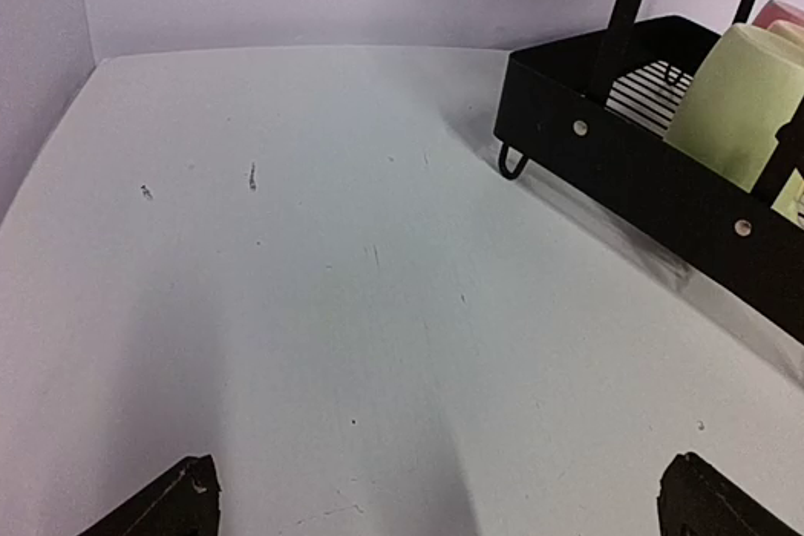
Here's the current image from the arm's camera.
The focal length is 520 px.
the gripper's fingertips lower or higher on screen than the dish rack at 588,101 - Lower.
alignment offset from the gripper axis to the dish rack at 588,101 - Right: 0.08 m, then up: 0.04 m.
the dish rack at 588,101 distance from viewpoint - 0.25 m.
